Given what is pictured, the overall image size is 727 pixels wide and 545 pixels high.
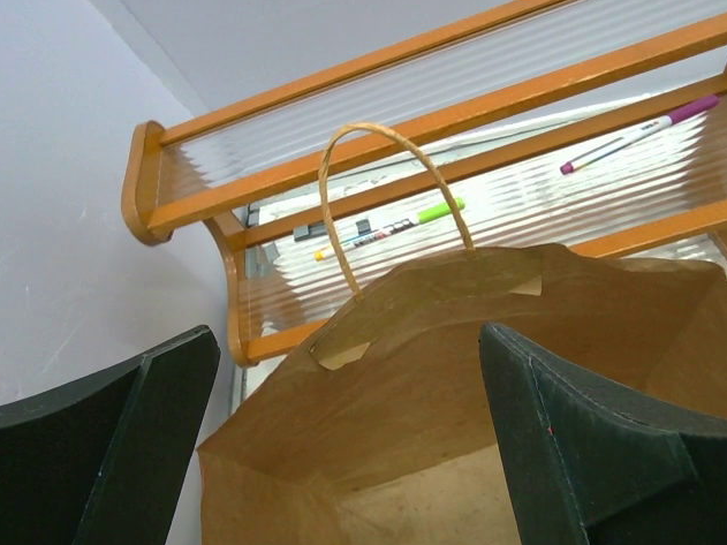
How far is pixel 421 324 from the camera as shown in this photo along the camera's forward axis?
307mm

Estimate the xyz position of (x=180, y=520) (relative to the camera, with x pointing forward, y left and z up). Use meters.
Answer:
(0.429, 0.176, -0.238)

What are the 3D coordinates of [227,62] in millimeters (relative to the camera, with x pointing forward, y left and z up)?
(550, 165, 255)

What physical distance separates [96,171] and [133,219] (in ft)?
0.582

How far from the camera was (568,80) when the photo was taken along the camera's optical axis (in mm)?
261

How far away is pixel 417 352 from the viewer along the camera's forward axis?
328mm

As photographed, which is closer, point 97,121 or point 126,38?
point 97,121

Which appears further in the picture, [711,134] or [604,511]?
[711,134]

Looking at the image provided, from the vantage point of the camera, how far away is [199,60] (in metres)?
0.547

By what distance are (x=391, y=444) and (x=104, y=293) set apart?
0.288 metres

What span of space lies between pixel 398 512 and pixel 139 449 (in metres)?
0.390

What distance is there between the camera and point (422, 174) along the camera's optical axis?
43.1cm

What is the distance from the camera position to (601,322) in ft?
0.981

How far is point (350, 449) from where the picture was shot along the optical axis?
1.279ft

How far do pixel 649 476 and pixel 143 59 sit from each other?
0.615m

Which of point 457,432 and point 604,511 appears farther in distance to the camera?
point 457,432

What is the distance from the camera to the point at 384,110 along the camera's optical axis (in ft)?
0.986

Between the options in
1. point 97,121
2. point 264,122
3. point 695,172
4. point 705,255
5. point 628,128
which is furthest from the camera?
point 705,255

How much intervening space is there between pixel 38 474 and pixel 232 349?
0.313 meters

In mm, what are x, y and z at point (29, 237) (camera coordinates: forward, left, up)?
(339, 251, 26)

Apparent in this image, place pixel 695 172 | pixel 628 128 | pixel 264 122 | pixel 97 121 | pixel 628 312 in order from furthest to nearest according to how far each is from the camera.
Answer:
pixel 97 121
pixel 628 128
pixel 695 172
pixel 264 122
pixel 628 312

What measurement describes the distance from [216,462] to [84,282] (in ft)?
0.715

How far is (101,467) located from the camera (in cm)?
8.4
